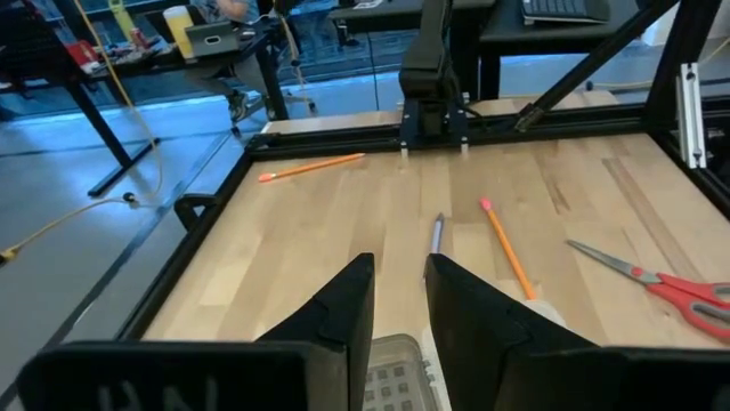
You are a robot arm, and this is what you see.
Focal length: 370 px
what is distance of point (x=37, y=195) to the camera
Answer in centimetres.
284.4 centimetres
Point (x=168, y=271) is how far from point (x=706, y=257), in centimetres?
68.1 centimetres
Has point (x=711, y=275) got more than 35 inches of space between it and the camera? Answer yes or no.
no
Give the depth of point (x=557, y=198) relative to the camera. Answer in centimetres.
53.2 centimetres
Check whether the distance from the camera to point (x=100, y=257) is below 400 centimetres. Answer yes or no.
yes
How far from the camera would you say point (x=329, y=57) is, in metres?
3.483 metres
